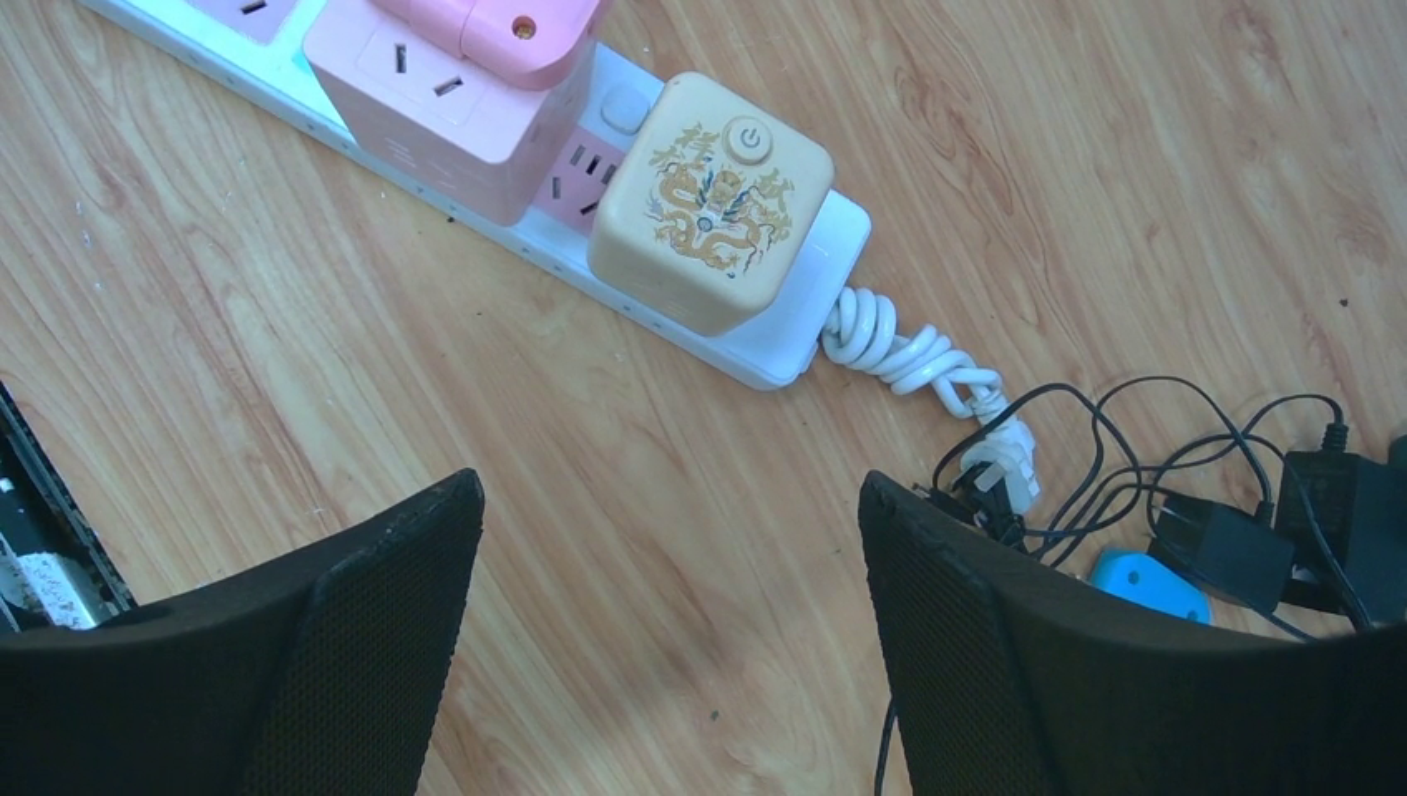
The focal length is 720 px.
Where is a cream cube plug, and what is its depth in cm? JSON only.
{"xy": [720, 183], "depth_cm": 20.1}
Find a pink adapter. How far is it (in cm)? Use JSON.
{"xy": [472, 131], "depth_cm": 18.7}
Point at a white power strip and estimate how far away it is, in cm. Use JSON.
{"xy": [764, 352], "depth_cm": 26.4}
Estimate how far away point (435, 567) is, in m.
0.122
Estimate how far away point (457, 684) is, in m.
0.262
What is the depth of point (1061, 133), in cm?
33.2
